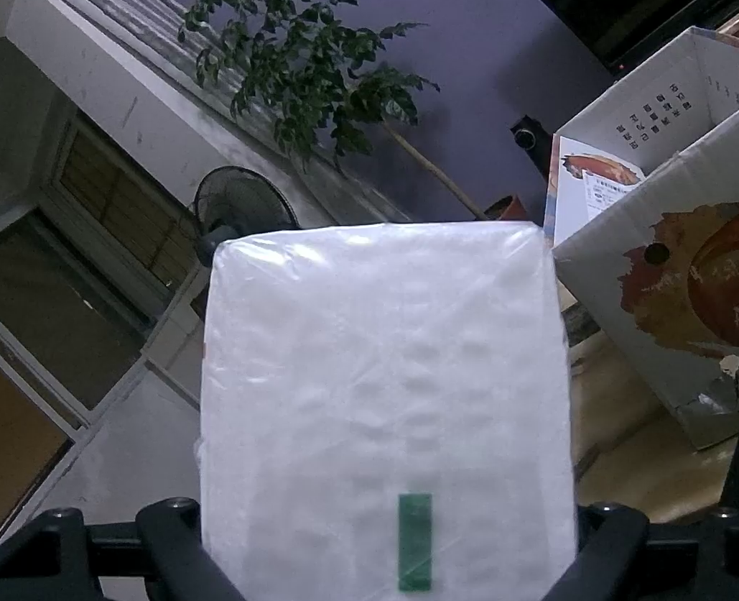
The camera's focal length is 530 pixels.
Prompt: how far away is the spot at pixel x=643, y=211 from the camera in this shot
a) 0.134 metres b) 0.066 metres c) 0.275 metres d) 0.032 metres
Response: c)

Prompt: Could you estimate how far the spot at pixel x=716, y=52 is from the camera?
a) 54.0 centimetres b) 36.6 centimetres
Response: b)

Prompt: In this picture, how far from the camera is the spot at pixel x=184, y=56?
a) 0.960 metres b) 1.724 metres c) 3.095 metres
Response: b)

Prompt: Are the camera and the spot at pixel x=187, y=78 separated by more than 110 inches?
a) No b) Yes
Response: a)

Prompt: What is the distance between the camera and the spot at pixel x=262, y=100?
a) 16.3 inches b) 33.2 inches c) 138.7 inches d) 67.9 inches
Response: d)

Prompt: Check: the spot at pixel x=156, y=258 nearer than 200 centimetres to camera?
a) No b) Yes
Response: a)

